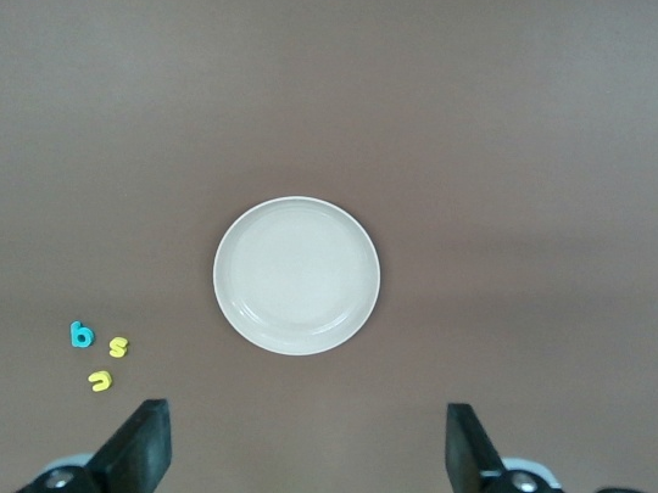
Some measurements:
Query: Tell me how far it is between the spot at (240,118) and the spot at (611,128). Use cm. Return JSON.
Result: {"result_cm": 43}
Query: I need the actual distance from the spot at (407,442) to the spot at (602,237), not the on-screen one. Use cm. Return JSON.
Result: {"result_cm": 37}
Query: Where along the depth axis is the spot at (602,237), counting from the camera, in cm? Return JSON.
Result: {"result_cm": 57}
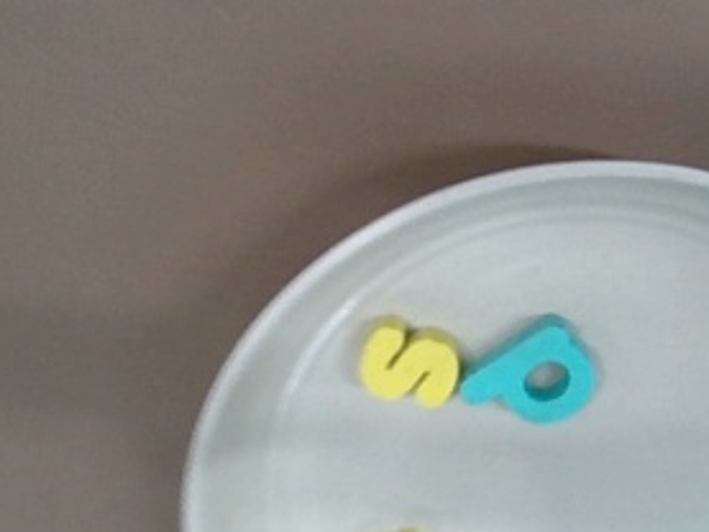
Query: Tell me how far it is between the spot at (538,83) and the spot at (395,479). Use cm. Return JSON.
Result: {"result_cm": 11}
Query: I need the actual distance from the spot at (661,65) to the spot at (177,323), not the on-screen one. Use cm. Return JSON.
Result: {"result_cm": 14}
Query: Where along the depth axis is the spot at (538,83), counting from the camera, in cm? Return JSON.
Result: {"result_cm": 23}
